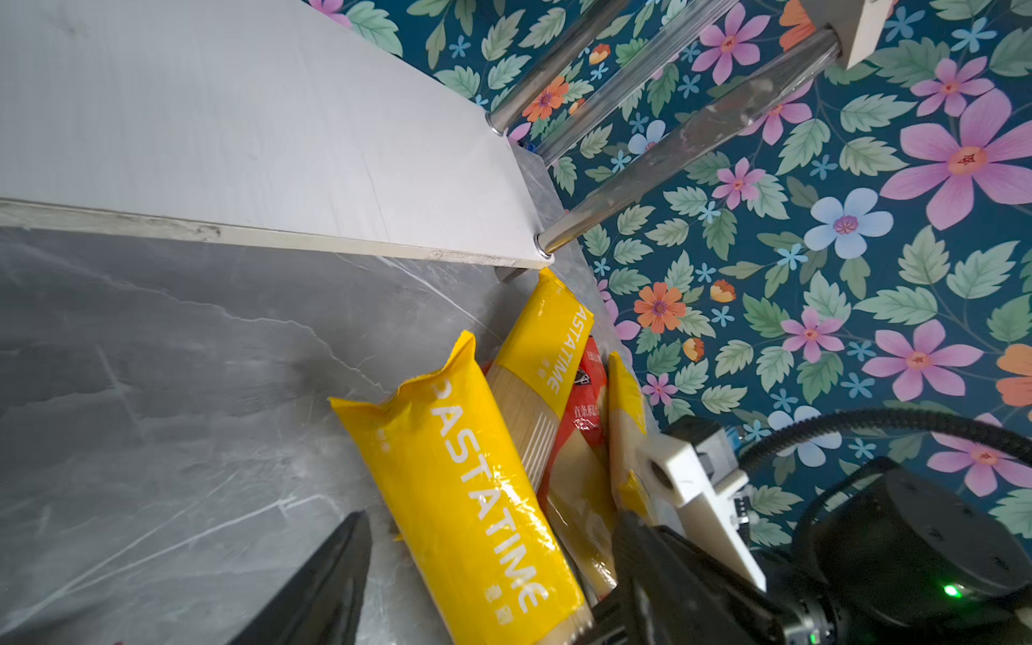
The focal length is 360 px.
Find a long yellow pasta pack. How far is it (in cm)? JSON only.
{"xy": [435, 444], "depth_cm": 19.4}
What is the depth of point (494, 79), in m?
0.551
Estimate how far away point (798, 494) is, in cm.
57.4
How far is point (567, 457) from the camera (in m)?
0.349
